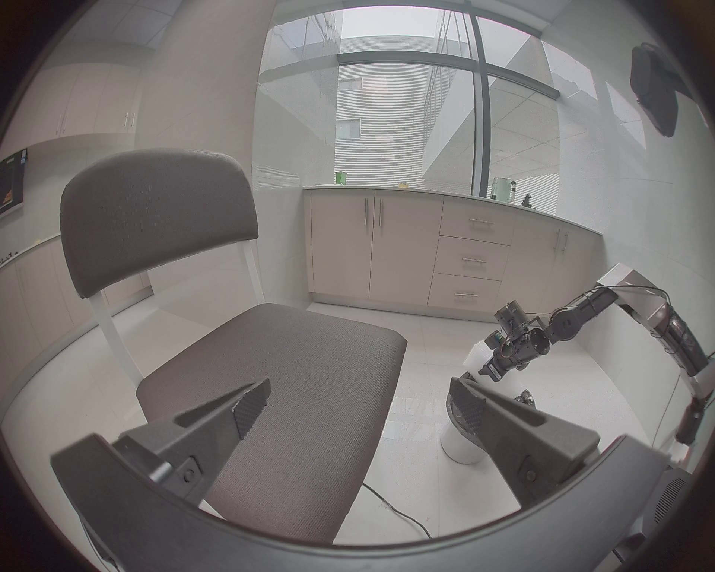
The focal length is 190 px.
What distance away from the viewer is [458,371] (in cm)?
81.2

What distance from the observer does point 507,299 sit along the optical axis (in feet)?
3.46

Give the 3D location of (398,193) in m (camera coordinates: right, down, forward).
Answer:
(0.221, -0.500, 0.965)

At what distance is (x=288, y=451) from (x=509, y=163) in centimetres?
204.4

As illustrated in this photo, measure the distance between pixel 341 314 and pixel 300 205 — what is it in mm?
728

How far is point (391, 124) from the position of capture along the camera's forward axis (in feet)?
4.13

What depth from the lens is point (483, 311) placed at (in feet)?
3.67

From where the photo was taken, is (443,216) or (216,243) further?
(443,216)

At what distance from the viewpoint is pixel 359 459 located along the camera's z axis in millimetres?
160

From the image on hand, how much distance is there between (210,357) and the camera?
10.53 inches

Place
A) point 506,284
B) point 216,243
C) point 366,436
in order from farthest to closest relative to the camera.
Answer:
point 506,284 > point 216,243 > point 366,436

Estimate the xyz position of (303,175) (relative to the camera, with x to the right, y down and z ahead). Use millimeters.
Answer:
(-307, -632, 985)

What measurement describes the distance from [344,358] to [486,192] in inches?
62.66

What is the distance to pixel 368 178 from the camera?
1.45 metres

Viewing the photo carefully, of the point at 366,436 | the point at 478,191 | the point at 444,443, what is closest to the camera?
the point at 366,436

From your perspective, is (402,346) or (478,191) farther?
(478,191)

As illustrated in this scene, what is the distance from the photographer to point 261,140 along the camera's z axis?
599mm

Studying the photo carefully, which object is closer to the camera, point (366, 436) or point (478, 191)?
point (366, 436)

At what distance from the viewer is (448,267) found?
41.79 inches

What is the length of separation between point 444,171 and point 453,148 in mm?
216

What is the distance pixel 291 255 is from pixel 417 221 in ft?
2.35

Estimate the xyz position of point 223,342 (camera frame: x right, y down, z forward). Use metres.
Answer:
(-0.247, 0.103, 0.306)

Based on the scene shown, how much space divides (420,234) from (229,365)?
1.03m
